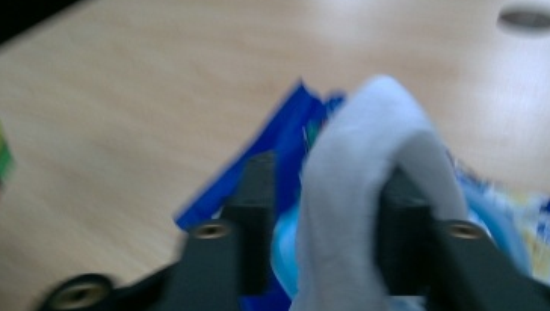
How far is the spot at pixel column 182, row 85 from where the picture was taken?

34.9 cm.

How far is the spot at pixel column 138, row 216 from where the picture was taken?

23.6 cm.

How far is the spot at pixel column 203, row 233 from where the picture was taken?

7.0 cm.

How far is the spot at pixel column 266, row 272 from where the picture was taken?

7.8 cm.

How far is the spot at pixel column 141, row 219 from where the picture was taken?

23.4 cm.

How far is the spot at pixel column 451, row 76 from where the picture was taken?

28.6 cm.

